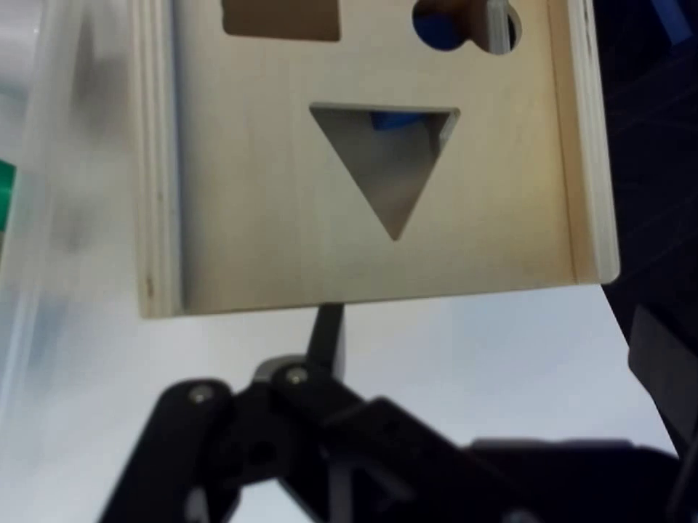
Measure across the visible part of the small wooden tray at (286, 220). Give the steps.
Real size ≈ 14.2 cm
Edges: (138, 159), (604, 124)
Size in the image = √((604 − 138)² + (159 − 124)²) = 467 px
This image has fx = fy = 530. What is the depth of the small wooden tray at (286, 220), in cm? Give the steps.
Distance = focal length × real size ÷ size in the image = 530 × 14.2 ÷ 467 = 16.1 cm
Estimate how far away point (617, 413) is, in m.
0.32
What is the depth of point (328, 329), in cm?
13.7
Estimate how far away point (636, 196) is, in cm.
122.8
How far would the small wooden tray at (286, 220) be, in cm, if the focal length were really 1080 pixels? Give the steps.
Distance = focal length × real size ÷ size in the image = 1080 × 14.2 ÷ 467 = 32.8 cm
